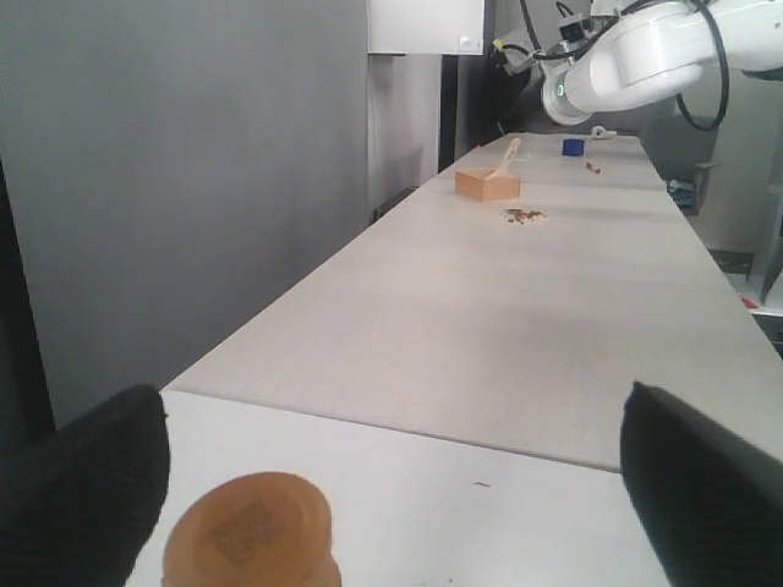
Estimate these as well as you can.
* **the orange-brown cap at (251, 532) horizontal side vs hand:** Left.
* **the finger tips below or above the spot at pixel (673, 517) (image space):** Above.
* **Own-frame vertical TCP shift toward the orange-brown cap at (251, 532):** Down.
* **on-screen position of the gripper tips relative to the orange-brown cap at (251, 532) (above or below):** Above.
